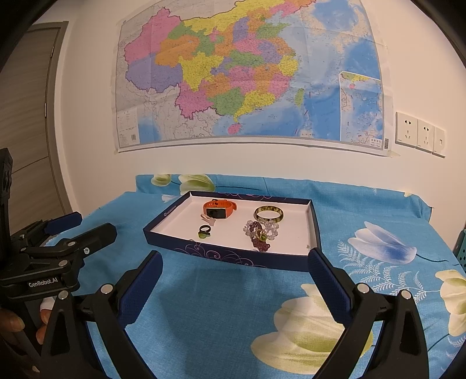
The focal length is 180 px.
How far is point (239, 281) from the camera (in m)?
0.22
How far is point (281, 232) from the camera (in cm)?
31.8
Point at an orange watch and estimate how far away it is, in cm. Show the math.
Position in the image: (215, 208)
Endpoints: (203, 208), (233, 210)
Size in pixels = sqrt((233 - 203)^2 + (210 - 208)^2) = 30 px
Real size ≈ 6.2 cm
Distance from the camera = focal length * real size / size in pixels = 180 * 6.2 / 30 = 37.2 cm
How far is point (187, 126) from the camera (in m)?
0.48
